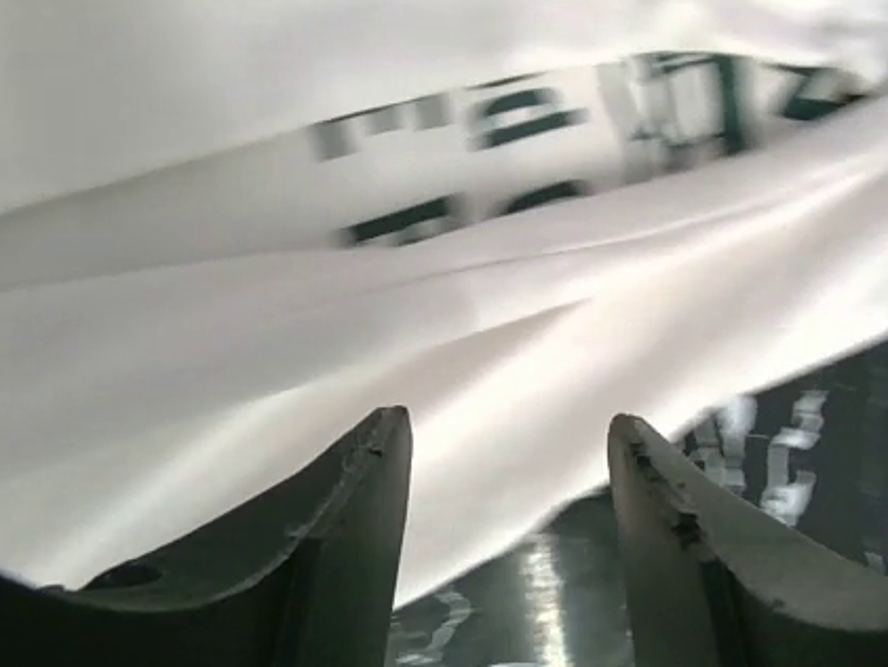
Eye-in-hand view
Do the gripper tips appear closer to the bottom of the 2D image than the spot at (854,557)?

no

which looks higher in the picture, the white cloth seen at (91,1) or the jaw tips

the white cloth seen at (91,1)

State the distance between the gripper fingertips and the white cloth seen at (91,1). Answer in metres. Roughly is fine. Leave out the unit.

0.11

